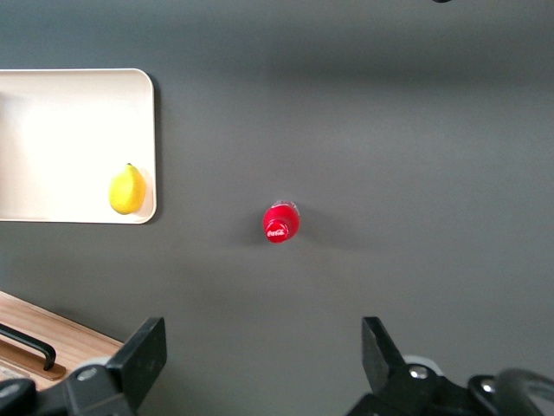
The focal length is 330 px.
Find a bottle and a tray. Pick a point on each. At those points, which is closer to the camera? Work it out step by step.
Bottle: pixel (281, 218), depth ≈ 41.2 cm
Tray: pixel (74, 125), depth ≈ 58.2 cm
Comparison: 41.2 < 58.2
Closer to the camera: bottle
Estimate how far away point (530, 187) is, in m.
0.548
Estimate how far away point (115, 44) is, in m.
0.565
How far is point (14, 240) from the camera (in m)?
0.611
